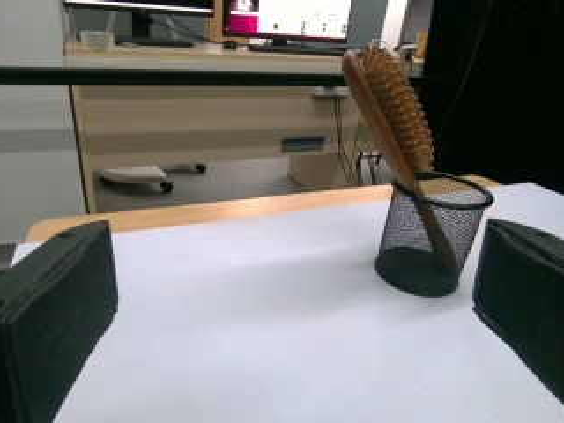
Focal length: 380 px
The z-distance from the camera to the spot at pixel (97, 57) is 46 inches.
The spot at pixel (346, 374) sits 11 inches from the camera.
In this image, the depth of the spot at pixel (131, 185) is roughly 80 inches.
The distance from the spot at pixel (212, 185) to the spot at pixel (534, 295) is 82 inches.
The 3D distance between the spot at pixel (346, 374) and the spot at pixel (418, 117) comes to 8 inches.
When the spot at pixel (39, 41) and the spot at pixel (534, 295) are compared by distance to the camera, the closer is the spot at pixel (534, 295).
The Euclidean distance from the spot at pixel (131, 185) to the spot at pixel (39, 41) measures 39 inches.
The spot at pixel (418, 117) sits 13 inches from the camera.
